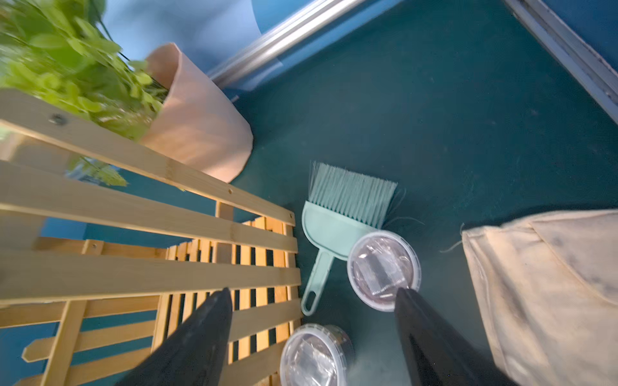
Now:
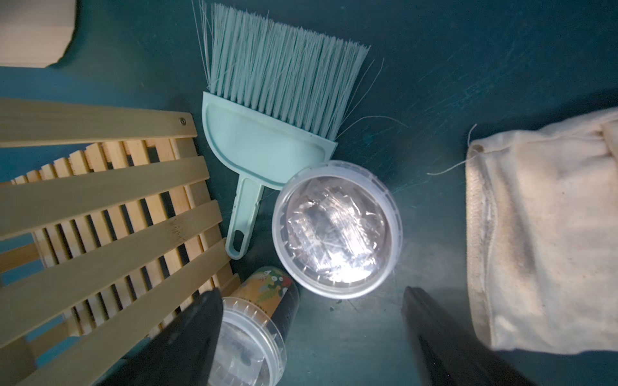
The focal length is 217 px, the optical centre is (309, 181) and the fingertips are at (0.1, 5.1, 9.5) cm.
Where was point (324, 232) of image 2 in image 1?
[376, 268]
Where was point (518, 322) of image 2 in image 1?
[529, 368]
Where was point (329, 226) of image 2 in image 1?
[379, 264]
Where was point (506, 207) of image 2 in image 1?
[492, 272]
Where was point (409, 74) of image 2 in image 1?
[420, 196]
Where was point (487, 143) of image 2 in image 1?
[469, 232]
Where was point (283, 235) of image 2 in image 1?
[353, 272]
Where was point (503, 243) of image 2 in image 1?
[499, 298]
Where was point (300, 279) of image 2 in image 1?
[362, 298]
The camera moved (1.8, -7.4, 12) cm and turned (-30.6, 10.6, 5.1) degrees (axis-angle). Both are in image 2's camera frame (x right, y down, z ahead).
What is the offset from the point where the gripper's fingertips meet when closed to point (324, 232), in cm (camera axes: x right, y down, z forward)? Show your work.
In image 1: (376, 268)
Lens distortion: small, but non-square pixels can throw off triangulation
Depth by eye ~ 11.7 cm
Right of the camera ~ 0.8 cm
Down from the camera ~ 2.6 cm
From the fingertips = (right, down, depth) - fingertips = (0.8, 2.6, 11.7) - (0.1, 5.1, 9.5) = (0.7, -2.5, 2.2) cm
Between the fingers? no
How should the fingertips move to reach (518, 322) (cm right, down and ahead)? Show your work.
In image 1: (529, 368)
Lens distortion: small
Without the rotation = (529, 368) rotated by (30.6, -10.6, -5.1) degrees = (433, 197)
Parallax in y = 197 - 322 = -125 px
Pixels from centre = 197 - 181 = 16 px
Depth = (focal length * move down - pixels from centre * move ahead) / parallax = (217 * (-7.4) - 16 * 12) / (-125) = (-1605.8 - 192) / (-125) = -1797.8 / (-125) = 14.4 cm
Right of the camera ~ 13.9 cm
Down from the camera ~ 8.8 cm
From the fingertips = (right, down, depth) - fingertips = (13.9, 8.8, 14.4) - (0.1, 5.1, 9.5) = (13.8, 3.7, 4.9) cm
Between the fingers? no
